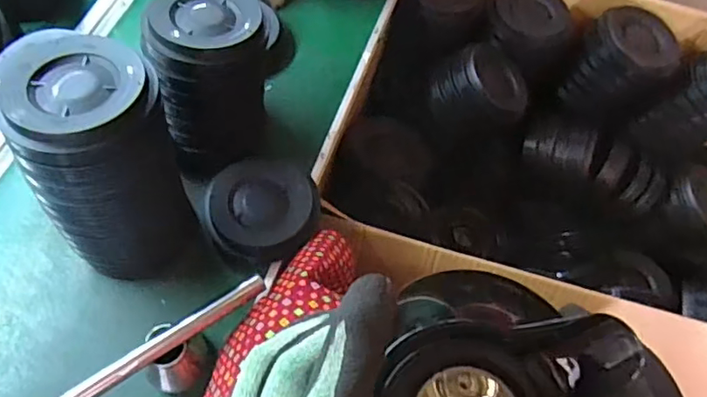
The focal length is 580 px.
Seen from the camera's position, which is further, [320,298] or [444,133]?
[444,133]

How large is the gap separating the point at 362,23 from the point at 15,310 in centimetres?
54.0

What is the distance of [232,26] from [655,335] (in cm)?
55.3

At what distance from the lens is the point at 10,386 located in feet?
1.73

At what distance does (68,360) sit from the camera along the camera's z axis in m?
0.55

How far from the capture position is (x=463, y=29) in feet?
2.78

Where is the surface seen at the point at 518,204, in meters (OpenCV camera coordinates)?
(0.250, 0.009, 0.916)

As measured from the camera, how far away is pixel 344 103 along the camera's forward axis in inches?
27.94

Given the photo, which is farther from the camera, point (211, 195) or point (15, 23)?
point (15, 23)

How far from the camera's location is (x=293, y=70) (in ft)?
2.41

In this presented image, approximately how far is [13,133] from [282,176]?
28.6 cm

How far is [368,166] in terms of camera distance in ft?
2.65

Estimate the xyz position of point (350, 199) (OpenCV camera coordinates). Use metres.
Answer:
(-0.005, 0.001, 0.807)

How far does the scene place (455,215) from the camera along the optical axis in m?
0.95

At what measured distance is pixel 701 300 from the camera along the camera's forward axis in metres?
0.80

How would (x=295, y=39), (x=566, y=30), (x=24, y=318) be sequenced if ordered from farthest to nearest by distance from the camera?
1. (x=566, y=30)
2. (x=295, y=39)
3. (x=24, y=318)

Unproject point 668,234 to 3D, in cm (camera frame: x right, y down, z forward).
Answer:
(44.6, 5.0, 87.4)

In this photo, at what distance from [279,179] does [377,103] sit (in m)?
0.40

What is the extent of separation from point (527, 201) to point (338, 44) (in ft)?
1.25

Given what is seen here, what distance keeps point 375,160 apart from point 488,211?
0.764 feet

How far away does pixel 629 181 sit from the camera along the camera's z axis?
871mm

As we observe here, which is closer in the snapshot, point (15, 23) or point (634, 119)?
point (15, 23)

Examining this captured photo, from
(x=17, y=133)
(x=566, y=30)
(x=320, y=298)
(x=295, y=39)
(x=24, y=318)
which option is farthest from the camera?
(x=566, y=30)
